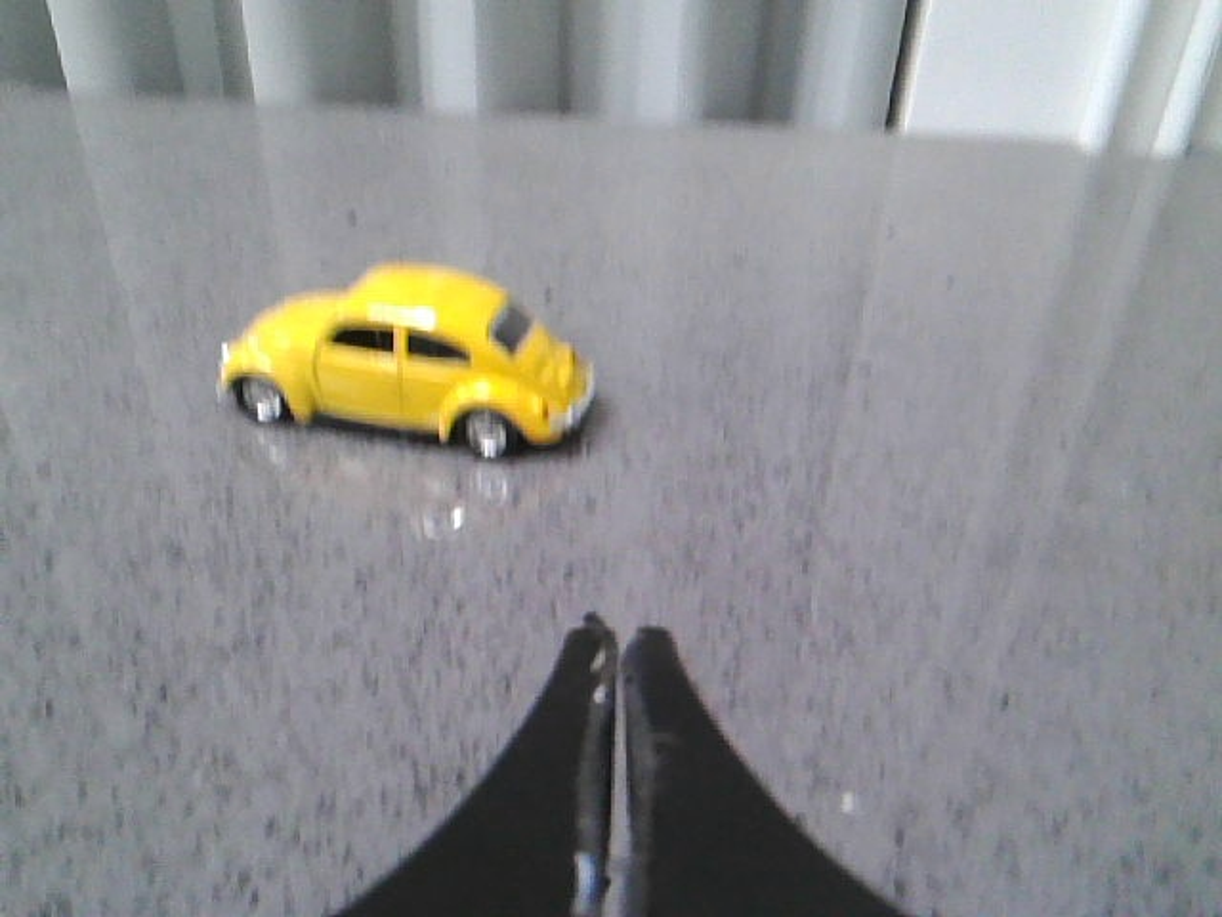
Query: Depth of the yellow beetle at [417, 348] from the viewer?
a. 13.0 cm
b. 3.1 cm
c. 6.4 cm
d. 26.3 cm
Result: d.
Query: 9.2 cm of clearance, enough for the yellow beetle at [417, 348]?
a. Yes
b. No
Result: a.
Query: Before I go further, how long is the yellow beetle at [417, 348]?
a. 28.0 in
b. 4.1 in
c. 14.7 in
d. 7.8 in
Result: b.
